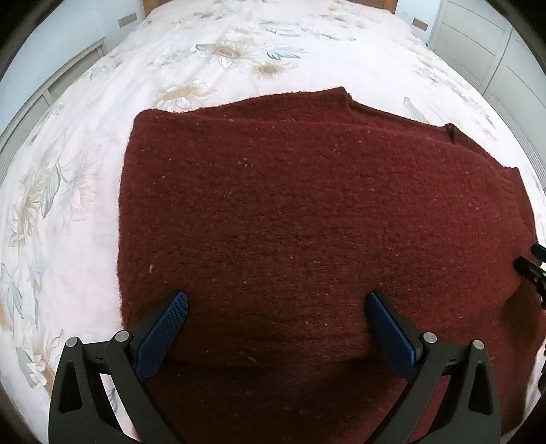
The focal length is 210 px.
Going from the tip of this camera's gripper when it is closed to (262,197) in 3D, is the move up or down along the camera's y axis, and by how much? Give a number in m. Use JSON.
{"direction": "up", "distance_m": 0.053}

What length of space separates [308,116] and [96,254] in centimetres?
18.5

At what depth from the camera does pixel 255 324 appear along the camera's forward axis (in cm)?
9.7

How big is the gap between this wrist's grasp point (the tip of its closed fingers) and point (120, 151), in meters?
0.17

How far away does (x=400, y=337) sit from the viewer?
0.225 ft

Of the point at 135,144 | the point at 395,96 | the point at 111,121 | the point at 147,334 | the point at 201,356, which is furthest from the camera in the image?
the point at 395,96

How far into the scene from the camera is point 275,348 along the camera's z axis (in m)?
0.09

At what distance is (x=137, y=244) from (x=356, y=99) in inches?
9.07

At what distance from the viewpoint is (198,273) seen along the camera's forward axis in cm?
10.2

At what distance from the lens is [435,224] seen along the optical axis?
0.12 metres

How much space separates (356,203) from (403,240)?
0.125 ft

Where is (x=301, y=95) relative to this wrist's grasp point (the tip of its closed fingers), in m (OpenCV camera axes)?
(0.021, -0.146, 0.017)

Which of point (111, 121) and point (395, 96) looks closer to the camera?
point (111, 121)

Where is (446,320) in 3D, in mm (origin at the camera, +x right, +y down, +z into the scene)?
(115, 60, 97)

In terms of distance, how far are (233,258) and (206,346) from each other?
0.161 ft

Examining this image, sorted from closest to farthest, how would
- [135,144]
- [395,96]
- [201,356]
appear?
[201,356], [135,144], [395,96]

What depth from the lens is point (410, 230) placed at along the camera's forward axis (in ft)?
0.37

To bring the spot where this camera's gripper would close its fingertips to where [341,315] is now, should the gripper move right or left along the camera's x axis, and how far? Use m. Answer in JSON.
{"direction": "right", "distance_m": 0.034}

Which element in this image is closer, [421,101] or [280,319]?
[280,319]

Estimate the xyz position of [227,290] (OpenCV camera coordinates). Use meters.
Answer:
(-0.024, 0.030, 0.101)

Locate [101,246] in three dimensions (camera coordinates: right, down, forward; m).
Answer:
(-0.119, 0.010, 0.107)

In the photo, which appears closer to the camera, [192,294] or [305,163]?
[192,294]

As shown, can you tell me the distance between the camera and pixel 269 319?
0.10m

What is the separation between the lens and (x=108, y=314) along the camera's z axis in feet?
0.30

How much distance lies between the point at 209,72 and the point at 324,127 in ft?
0.59

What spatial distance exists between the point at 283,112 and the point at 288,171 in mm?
62

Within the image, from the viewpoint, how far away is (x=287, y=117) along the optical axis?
0.14 meters
